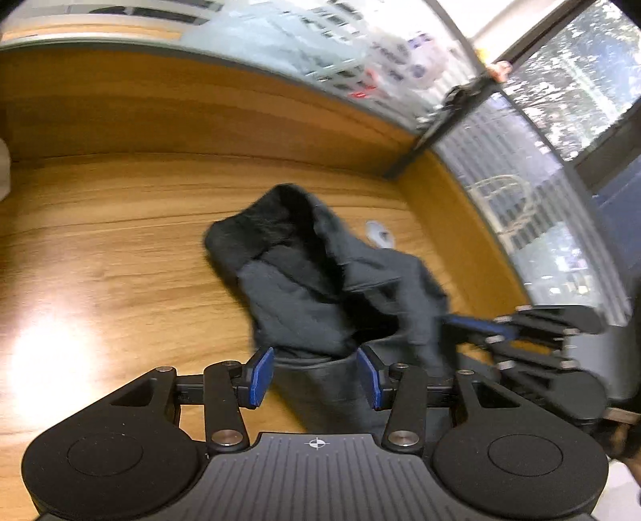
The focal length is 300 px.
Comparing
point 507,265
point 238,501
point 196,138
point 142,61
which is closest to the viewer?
point 238,501

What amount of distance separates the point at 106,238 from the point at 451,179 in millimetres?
586

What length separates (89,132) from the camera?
0.741 feet

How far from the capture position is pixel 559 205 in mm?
423

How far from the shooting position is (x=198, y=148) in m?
0.345

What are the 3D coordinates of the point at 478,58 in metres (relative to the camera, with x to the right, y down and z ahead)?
(0.313, -0.423, 0.413)

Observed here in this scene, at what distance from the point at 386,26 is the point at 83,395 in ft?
1.712

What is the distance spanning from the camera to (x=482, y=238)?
1.741ft

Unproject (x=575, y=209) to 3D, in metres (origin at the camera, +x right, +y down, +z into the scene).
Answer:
(0.476, -0.125, 0.400)

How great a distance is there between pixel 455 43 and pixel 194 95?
432 millimetres

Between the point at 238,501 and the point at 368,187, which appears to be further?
the point at 368,187

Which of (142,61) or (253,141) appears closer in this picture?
(142,61)

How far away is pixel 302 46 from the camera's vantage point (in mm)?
294

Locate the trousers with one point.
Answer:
(321, 280)

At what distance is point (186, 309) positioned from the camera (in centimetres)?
24.4

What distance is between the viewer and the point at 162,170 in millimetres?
303

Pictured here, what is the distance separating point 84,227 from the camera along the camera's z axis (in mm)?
216

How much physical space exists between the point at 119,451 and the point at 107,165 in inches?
12.77
